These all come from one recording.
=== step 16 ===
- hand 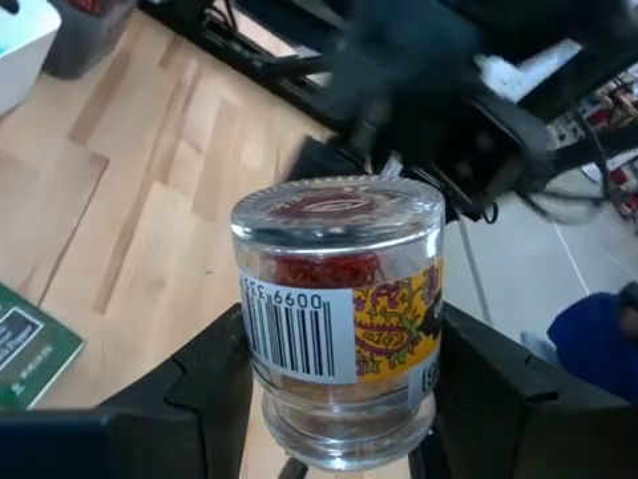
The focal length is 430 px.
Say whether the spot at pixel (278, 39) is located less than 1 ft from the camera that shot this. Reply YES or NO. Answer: NO
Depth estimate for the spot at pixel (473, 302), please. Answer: 7.8 ft
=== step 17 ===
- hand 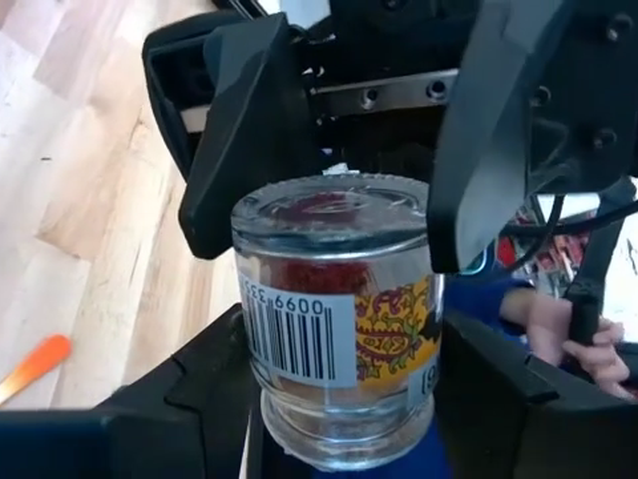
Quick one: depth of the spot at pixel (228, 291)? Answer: 1.4 ft
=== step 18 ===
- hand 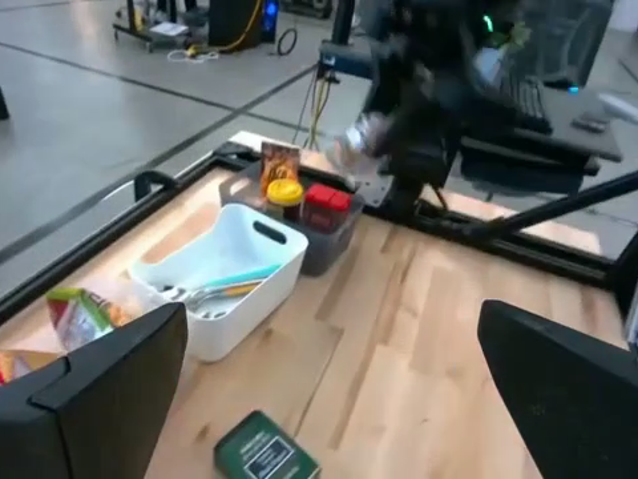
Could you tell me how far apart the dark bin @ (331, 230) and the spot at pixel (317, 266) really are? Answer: 0.2 ft
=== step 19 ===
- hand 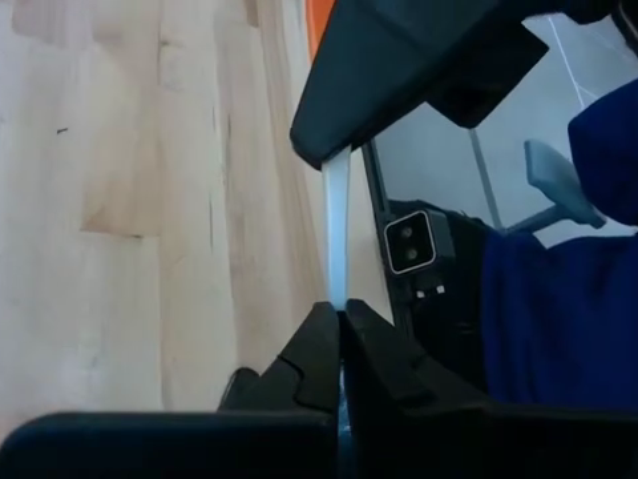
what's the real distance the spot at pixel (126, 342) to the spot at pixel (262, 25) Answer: 1.0 ft
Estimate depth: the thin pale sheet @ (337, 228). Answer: 0.3 ft
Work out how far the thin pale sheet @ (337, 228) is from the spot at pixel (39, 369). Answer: 0.6 ft
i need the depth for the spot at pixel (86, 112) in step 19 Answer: 0.8 ft
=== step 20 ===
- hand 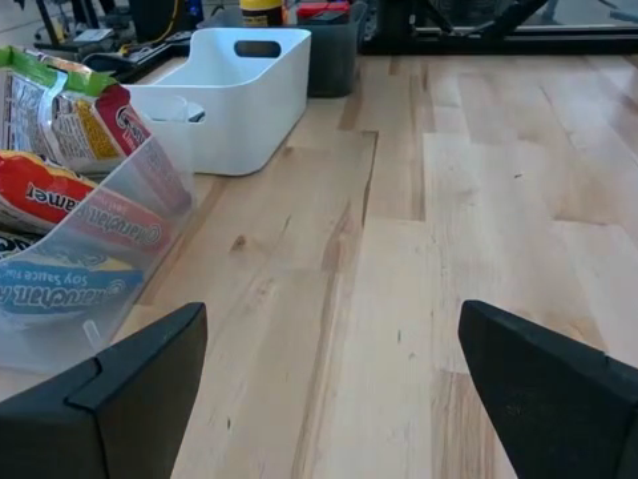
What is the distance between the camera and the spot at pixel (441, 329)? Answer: 0.8 ft
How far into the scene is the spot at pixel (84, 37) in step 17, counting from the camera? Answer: 1.2 ft
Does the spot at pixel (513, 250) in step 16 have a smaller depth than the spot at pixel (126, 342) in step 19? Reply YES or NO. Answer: NO
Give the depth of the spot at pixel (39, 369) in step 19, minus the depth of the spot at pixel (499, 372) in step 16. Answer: 0.4 ft
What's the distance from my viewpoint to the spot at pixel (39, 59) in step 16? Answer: 1.1 ft
